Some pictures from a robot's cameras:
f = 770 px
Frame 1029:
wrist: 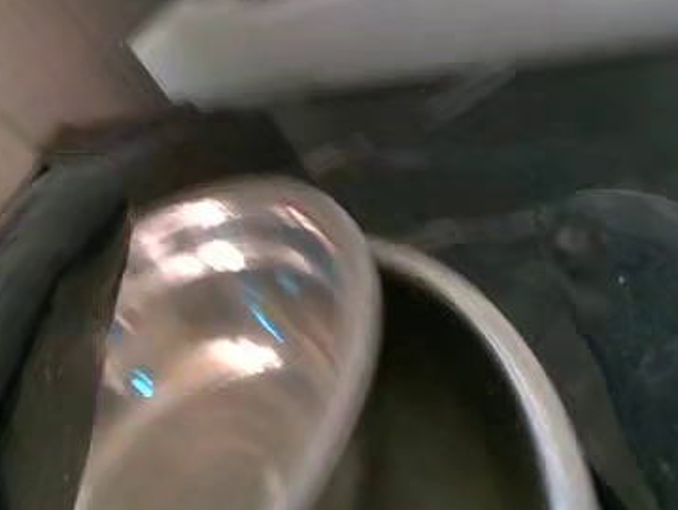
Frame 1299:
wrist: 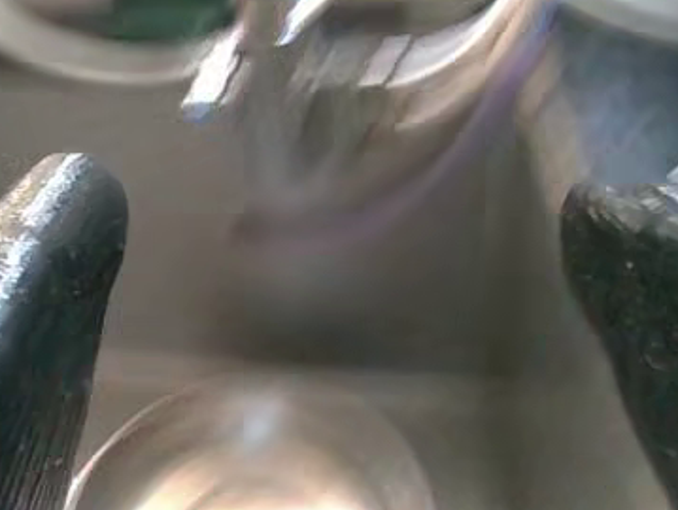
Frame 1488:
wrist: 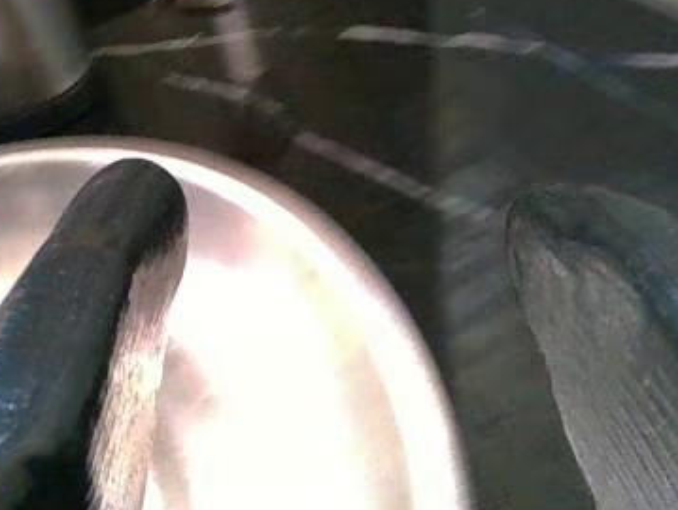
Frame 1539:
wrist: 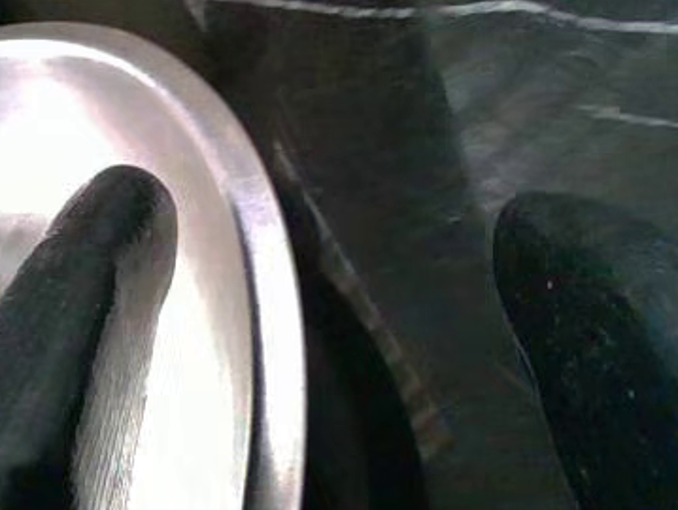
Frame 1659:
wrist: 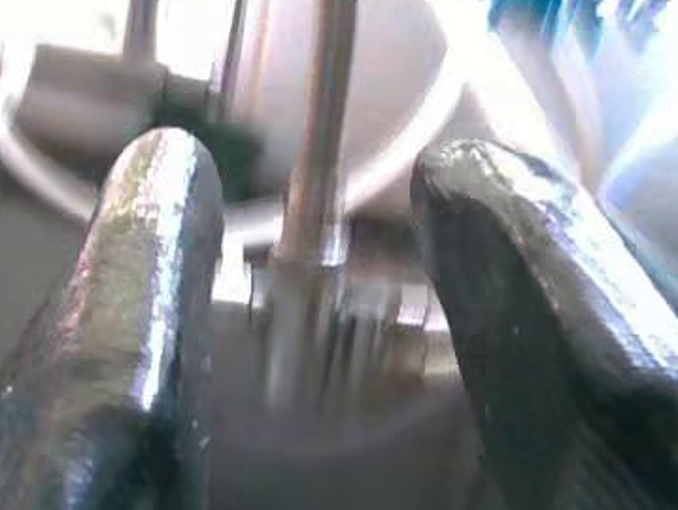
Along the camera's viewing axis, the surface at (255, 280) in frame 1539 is 9.4 cm out.
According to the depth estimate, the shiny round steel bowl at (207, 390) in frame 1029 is 20.0 cm from the camera.
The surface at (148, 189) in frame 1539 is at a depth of 9.5 cm.
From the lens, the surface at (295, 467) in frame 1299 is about 42.5 cm away.
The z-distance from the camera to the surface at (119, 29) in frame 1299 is 36.3 cm.
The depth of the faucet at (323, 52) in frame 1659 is 20.5 cm.
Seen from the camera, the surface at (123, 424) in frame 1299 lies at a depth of 47.8 cm.
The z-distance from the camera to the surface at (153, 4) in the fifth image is 35.0 cm.
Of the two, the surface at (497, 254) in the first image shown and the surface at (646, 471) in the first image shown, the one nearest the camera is the surface at (646, 471) in the first image shown.
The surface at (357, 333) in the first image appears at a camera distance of 14.5 cm.
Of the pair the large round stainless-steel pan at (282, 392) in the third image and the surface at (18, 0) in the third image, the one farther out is the surface at (18, 0) in the third image.
